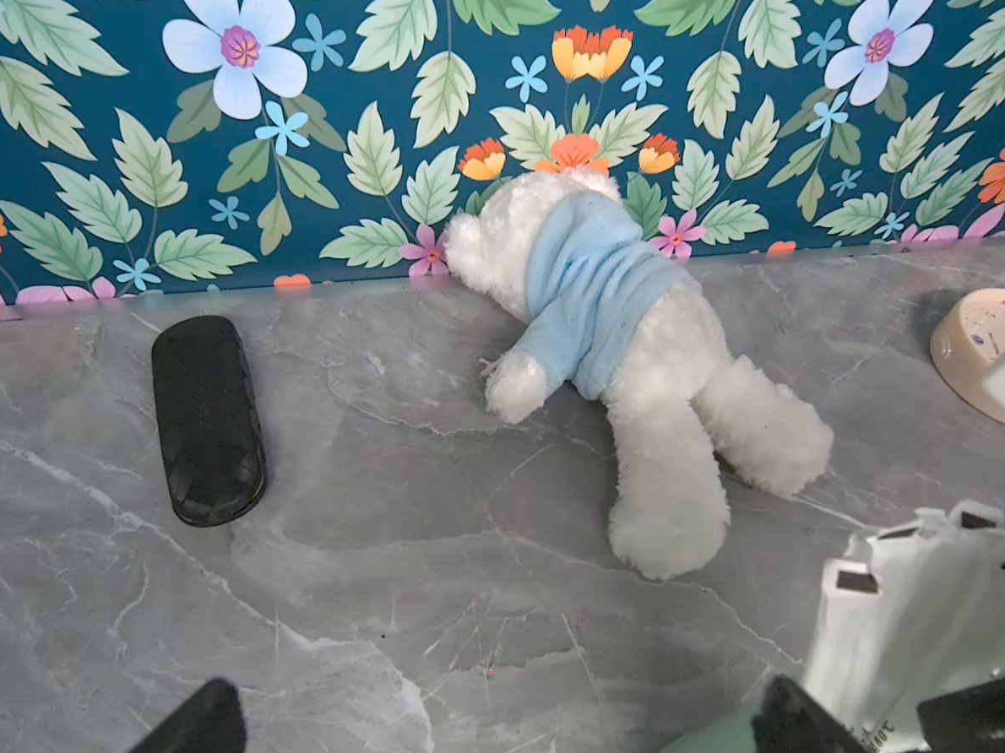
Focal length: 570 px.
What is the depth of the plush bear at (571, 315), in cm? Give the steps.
True span ≈ 25.6 cm
Edges: (481, 211), (724, 492)
Span in pixels = √((724 − 481)² + (492 − 211)²) = 371 px
Depth = focal length × true span / span in pixels = 570 × 25.6 / 371 = 39.3 cm
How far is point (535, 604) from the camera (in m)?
0.356
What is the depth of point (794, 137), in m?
0.503
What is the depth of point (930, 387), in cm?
50.1
